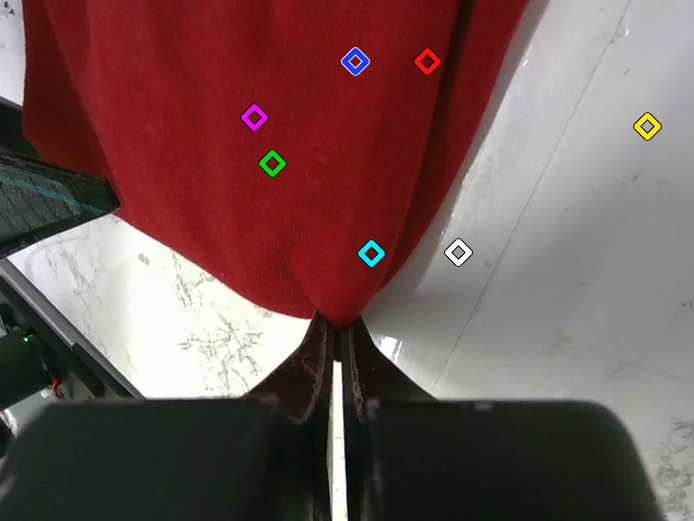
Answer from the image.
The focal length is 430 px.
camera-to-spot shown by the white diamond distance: 4.7 inches.
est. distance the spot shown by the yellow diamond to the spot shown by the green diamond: 3.7 inches.
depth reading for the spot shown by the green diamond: 5.1 inches.
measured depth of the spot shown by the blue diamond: 4.0 inches.
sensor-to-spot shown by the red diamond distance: 3.8 inches.
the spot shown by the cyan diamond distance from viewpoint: 4.8 inches.
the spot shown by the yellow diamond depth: 3.3 inches.
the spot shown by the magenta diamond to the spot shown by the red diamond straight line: 2.2 inches.
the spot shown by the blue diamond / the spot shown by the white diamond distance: 2.2 inches.
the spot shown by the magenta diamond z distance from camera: 5.0 inches.
